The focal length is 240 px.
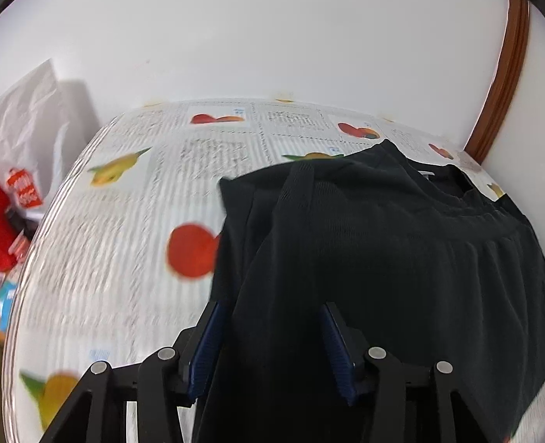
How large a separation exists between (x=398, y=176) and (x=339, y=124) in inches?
8.09

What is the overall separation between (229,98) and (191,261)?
0.355 meters

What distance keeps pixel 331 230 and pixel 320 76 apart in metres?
0.366

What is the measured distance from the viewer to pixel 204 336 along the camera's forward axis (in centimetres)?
8.3

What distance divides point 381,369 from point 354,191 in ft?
0.592

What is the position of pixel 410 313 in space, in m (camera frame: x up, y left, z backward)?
(-0.057, -0.090, -0.127)

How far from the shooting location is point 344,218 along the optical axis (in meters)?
0.191

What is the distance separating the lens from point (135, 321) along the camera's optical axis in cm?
12.7

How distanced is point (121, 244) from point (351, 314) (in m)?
0.180

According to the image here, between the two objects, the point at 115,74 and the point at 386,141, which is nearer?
the point at 386,141

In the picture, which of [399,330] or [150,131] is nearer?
[399,330]

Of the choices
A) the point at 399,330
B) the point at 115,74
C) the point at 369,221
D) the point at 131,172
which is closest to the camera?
the point at 399,330

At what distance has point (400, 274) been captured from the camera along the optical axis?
0.487 ft

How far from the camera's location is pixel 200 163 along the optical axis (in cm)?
24.9

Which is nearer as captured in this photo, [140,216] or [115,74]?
[140,216]

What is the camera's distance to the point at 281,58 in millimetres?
363

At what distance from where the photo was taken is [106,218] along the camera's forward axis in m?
0.180

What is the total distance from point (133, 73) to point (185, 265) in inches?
15.44

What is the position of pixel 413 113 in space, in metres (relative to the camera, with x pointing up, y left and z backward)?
(0.277, -0.344, -0.472)

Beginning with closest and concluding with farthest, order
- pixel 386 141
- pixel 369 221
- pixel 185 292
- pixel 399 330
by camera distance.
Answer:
pixel 399 330
pixel 185 292
pixel 369 221
pixel 386 141

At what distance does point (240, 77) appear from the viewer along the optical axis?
379 millimetres

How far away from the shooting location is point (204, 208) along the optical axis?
203 millimetres

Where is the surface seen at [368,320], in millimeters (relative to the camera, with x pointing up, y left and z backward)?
(-59, -59, -129)
